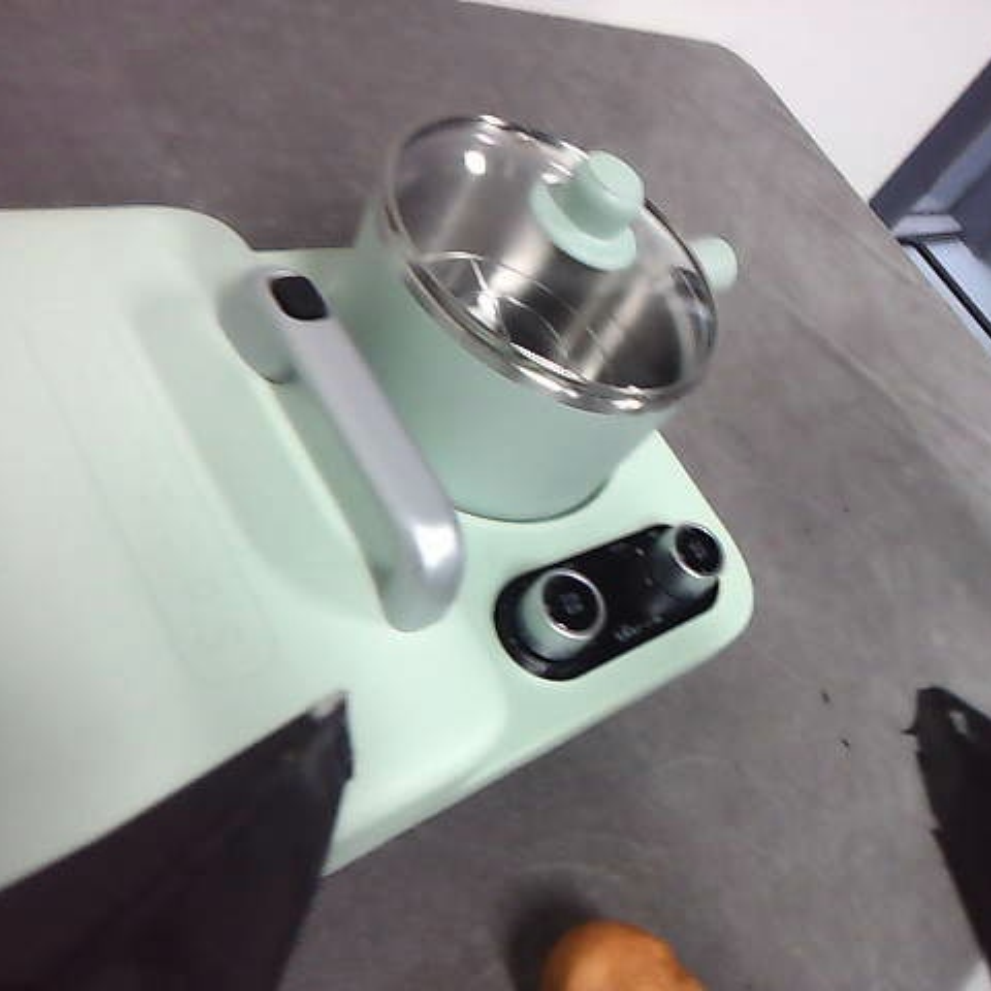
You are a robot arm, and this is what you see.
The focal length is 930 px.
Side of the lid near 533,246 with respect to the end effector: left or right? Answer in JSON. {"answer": "left"}
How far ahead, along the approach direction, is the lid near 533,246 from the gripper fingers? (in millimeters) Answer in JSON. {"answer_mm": 285}
